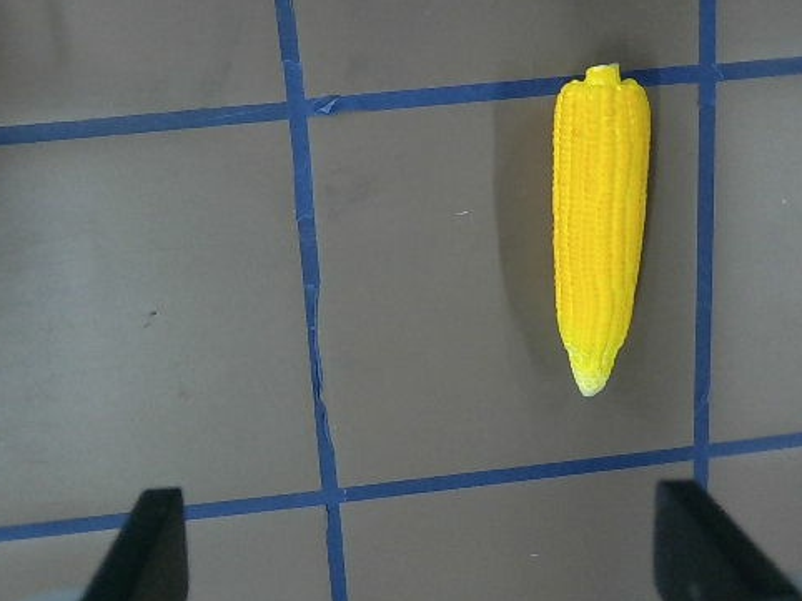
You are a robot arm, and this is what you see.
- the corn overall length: 18.5 centimeters
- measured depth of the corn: 40.2 centimeters
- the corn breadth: 4.7 centimeters
